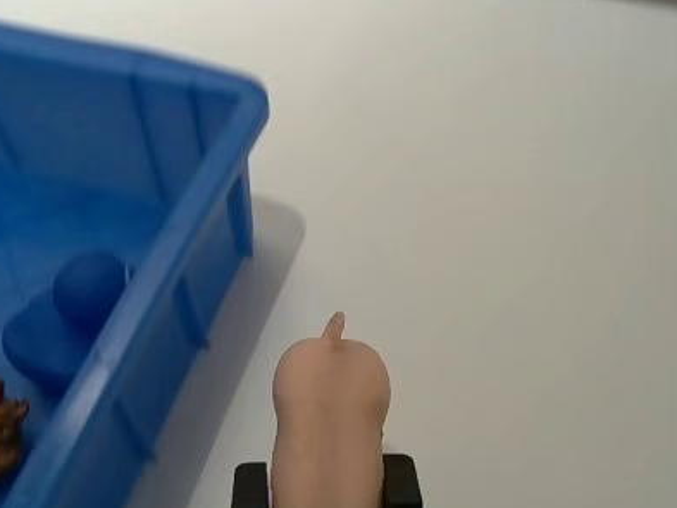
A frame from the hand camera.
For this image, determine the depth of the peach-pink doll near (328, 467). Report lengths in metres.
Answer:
0.158m
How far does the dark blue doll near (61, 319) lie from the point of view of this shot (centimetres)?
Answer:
22.7cm
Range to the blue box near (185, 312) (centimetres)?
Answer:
22.4cm
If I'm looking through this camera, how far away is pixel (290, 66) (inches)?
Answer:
14.3in
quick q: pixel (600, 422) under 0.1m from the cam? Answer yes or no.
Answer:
No
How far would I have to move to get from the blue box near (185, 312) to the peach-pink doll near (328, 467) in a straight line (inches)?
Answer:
3.5in
